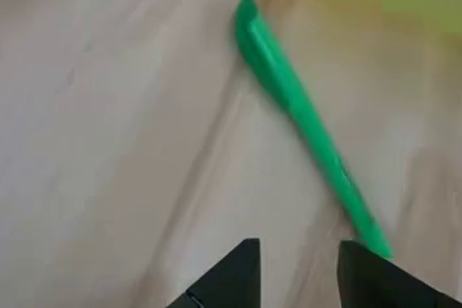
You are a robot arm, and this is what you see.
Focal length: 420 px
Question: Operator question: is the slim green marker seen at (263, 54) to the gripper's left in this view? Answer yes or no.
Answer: Yes

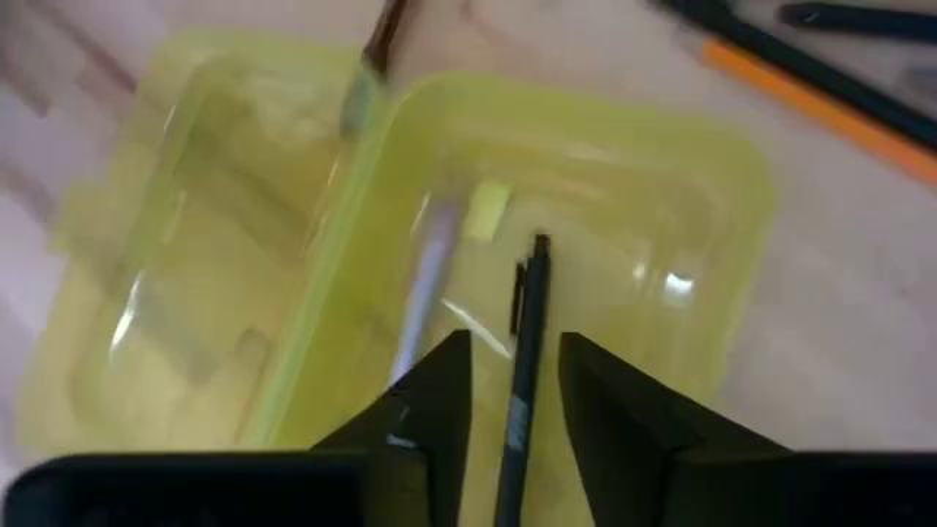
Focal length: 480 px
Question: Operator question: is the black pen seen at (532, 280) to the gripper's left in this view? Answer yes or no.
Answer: No

